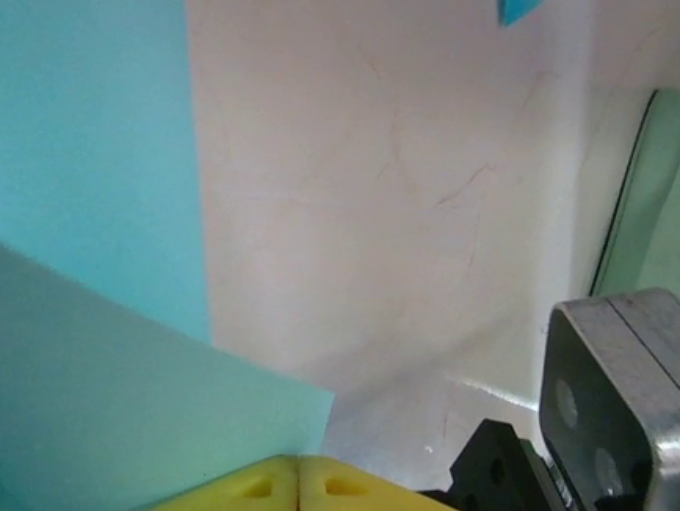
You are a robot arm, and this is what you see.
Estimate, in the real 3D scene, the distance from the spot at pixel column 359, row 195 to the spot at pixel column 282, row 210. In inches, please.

Roughly 1.2 in

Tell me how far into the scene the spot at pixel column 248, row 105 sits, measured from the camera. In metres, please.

Roughly 0.116 m

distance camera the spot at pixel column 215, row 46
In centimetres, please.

Roughly 10.6 cm

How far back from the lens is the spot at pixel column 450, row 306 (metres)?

Roughly 0.231 m

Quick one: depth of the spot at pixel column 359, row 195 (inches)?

Roughly 6.2 in

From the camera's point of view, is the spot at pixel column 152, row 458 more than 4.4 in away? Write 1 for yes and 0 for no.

0

